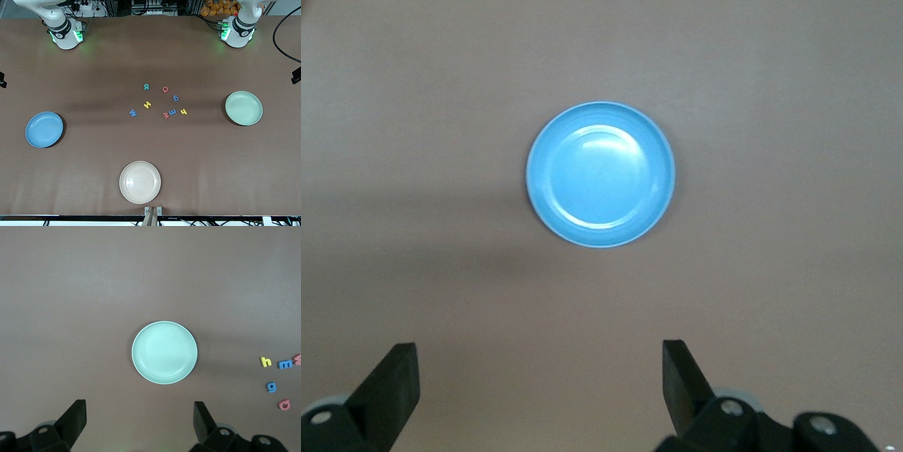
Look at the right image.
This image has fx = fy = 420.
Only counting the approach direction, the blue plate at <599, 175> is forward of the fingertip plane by 41.8 centimeters.
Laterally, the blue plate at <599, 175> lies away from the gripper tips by 5.7 centimeters to the right.
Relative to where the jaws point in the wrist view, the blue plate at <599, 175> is 3.9 centimeters up.
